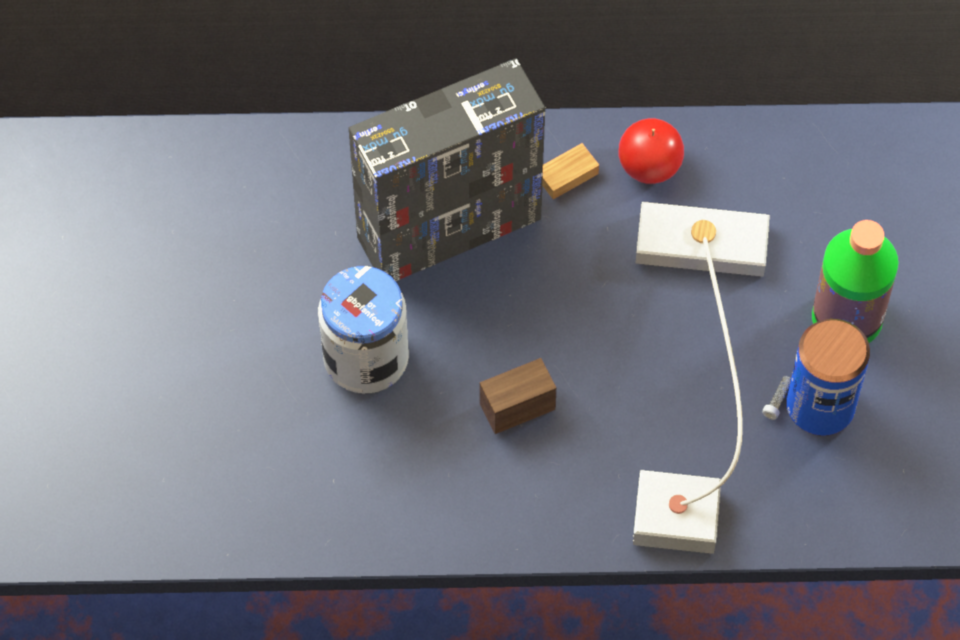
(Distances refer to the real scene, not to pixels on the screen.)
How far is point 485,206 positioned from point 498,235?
0.069m

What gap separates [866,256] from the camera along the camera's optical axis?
259.9 cm

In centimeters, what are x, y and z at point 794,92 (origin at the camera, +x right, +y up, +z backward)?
(38.5, 27.9, -342.6)

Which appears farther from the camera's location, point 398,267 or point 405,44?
point 405,44

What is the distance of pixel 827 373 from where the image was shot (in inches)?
101.08

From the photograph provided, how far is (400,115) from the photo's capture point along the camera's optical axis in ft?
8.519

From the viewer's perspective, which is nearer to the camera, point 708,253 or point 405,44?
point 708,253

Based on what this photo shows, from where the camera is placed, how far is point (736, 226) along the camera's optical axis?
275.2 cm

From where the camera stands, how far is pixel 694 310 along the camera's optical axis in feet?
8.979

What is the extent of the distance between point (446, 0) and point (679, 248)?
0.626m

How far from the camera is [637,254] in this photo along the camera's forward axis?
2.743m

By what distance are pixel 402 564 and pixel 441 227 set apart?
0.333m

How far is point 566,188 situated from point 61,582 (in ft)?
2.086

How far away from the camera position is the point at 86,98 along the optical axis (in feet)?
11.181

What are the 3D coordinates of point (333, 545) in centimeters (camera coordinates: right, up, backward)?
(-13.7, -21.1, -262.0)

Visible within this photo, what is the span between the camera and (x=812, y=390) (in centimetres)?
259.6

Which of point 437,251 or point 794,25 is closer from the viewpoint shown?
point 437,251

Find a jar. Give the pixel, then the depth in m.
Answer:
(363, 330), 2.595 m

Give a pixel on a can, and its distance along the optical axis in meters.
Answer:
[828, 376], 2.567 meters
